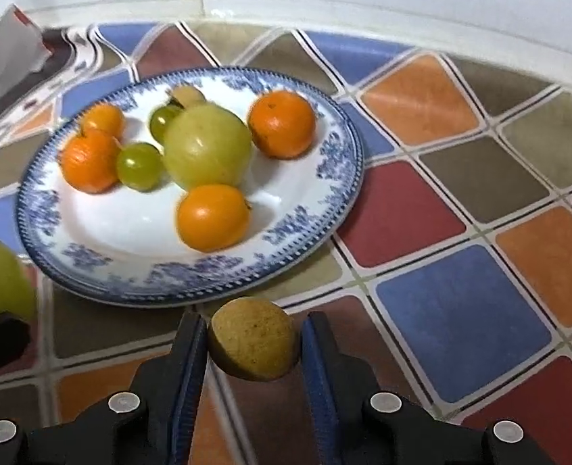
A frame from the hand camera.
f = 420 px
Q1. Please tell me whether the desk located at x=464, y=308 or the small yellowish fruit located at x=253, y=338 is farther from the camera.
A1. the desk

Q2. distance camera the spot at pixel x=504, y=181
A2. 23.9 cm

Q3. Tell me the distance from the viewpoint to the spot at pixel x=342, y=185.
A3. 22.2 cm

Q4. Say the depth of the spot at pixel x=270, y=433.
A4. 14.9 cm

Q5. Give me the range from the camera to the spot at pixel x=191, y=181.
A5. 21.1 cm

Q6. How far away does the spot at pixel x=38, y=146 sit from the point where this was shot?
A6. 28.5 cm

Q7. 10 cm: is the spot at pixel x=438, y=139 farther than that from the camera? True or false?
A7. true

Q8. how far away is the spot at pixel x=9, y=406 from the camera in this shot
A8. 15.0 cm

